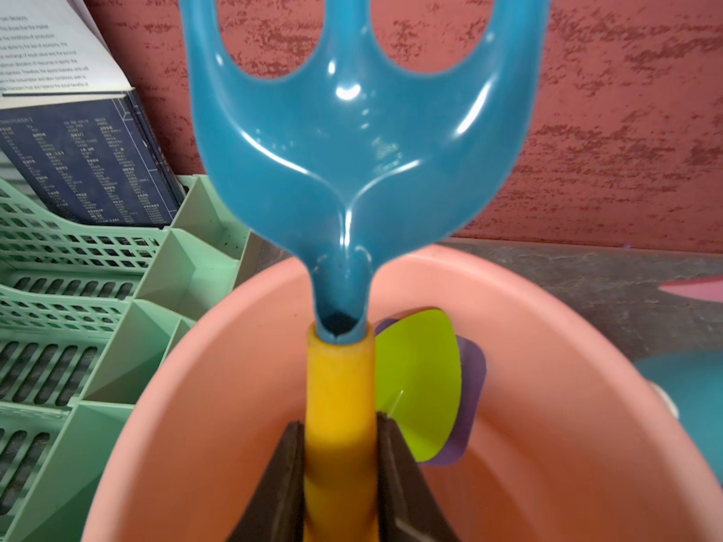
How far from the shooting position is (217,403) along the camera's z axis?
0.474 feet

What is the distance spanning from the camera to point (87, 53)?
24.2 cm

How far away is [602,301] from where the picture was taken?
14.42 inches

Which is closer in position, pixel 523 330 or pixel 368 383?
pixel 368 383

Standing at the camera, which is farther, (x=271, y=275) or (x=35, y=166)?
(x=35, y=166)

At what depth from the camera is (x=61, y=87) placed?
262 millimetres

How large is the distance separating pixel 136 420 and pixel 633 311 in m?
0.46

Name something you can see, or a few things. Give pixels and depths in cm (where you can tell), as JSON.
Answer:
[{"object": "lime-green leaf-shaped trowel", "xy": [419, 385], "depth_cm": 19.6}, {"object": "blue three-prong plastic fork", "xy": [356, 141]}, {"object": "purple scoop", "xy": [471, 375], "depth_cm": 18.6}]

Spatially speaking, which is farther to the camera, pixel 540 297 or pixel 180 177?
pixel 180 177

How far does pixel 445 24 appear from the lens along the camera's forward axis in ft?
0.83

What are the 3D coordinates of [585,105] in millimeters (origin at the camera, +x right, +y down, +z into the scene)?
(209, -146, 300)

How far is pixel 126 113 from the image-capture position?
10.31 inches

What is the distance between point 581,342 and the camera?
141mm

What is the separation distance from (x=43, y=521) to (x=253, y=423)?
6.23 inches

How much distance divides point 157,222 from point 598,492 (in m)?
0.42

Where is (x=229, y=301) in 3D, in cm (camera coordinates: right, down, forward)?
(-6.6, 1.4, 14.7)

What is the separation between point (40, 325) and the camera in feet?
0.99

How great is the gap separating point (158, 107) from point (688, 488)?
1.502 ft
